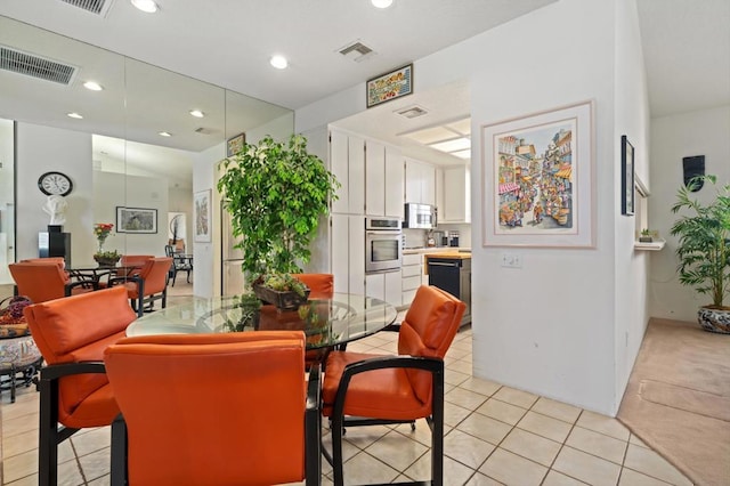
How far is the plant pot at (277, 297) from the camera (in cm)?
202.0
